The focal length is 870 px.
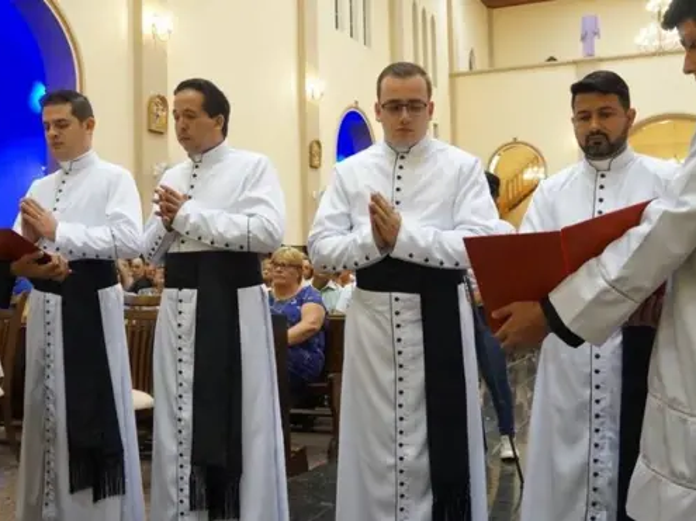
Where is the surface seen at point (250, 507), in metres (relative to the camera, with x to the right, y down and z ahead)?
(-0.37, 0.95, 3.31)

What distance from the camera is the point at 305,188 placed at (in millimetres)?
12455

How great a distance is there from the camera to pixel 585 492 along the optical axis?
281 centimetres

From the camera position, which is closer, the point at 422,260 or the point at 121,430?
the point at 422,260

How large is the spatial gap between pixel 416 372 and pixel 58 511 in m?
1.62

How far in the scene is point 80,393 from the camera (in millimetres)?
3425

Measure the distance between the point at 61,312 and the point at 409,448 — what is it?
1526 mm

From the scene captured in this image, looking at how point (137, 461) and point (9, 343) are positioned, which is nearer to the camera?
point (137, 461)

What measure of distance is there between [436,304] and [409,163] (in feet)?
1.79

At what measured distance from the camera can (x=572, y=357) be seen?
9.31ft

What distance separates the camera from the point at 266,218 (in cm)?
333

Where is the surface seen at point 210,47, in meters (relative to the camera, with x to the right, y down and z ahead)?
(-1.64, -2.54, 10.27)

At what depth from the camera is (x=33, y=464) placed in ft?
11.5

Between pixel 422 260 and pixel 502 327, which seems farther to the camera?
pixel 422 260

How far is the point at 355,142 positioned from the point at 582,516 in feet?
43.7

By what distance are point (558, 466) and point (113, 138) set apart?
21.9 feet

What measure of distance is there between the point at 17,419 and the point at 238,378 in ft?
12.6

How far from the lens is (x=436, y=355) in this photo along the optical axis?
295 centimetres

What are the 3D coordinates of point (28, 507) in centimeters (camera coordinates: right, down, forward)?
(-130, 101, 352)

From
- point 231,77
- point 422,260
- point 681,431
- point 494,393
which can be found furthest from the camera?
point 231,77

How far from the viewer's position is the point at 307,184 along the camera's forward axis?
1245 cm

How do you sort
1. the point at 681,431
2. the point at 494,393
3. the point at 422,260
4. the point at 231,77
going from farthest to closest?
1. the point at 231,77
2. the point at 494,393
3. the point at 422,260
4. the point at 681,431

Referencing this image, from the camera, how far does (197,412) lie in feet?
10.9
